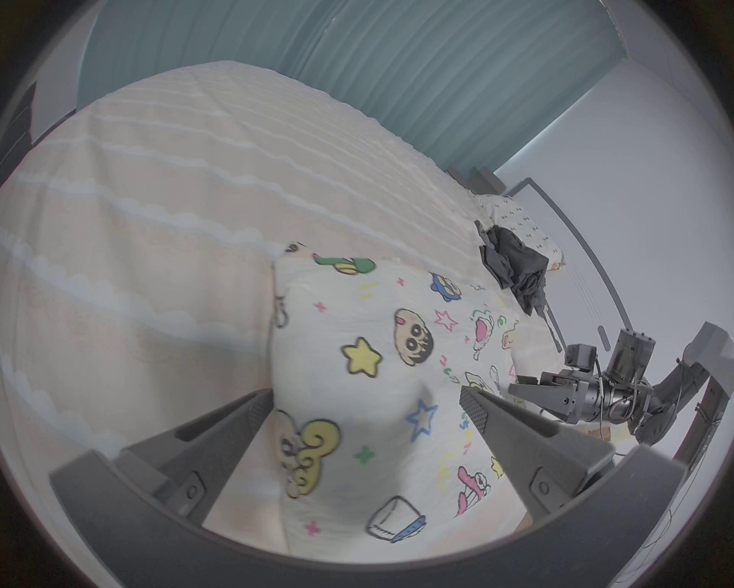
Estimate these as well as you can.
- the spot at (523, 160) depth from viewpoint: 1.183 meters.
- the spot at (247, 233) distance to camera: 0.140 meters.
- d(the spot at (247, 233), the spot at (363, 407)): 0.148 meters.
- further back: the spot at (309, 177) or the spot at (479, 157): The spot at (479, 157).
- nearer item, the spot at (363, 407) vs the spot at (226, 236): The spot at (363, 407).
